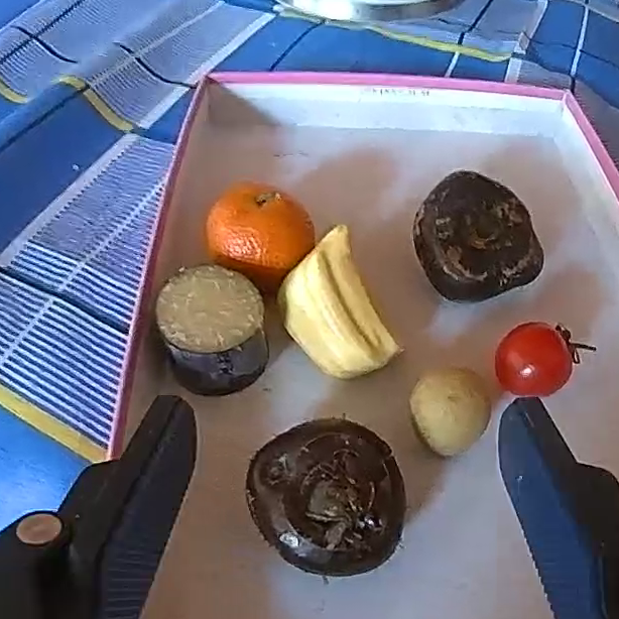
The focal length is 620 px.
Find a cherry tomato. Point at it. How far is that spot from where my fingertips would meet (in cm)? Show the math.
Where the fingertips would meet: at (343, 405), depth ~ 13.1 cm
Cherry tomato: at (537, 357), depth ~ 19.2 cm
Forward = object depth - fingertip depth = 19.2 - 13.1 = 6.1 cm
Right of the fingertips ~ 6.3 cm
Down from the fingertips ~ 0.2 cm
Distance = sqrt(forward**2 + right**2 + down**2) = sqrt(6.1**2 + 6.3**2 + 0.2**2) = 8.8 cm
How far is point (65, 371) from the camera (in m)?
0.20
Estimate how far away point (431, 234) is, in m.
0.23
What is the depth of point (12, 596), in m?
0.06
